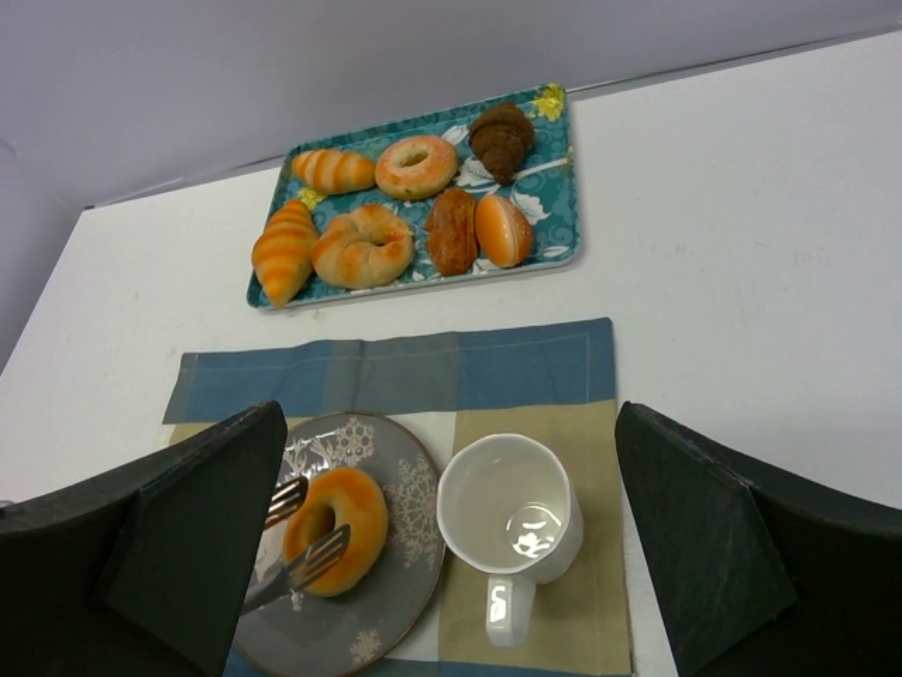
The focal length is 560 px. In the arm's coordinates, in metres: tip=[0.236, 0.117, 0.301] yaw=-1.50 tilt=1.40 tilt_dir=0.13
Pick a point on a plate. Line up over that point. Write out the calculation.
Plate: pixel (302, 633)
Where the gripper would land: (560, 546)
Gap right in the image ~ -0.214 m
Gap up in the image ~ -0.040 m
Image right, in the arm's axes = (cos(yaw), sin(yaw)) = (cos(-1.50), sin(-1.50)) = (0.071, -0.997)
Image up, in the arm's axes = (-sin(yaw), cos(yaw)) = (0.997, 0.071)
Move = gap right * image right + gap up * image up = -0.214 * (0.071, -0.997) + (-0.040) * (0.997, 0.071) = (-0.055, 0.211) m
Target = tip + move = (0.236, 0.117) + (-0.055, 0.211) = (0.181, 0.328) m
Length of the move = sqrt((-0.055)**2 + 0.211**2) = 0.218 m
Lined up already (within 0.02 m)? 0.218 >= 0.02, so no
